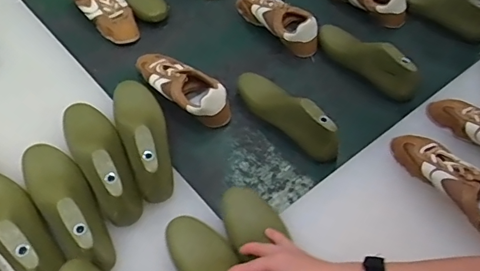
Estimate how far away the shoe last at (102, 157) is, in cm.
70.7
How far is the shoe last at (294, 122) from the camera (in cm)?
84.7
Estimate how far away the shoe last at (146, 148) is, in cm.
74.6
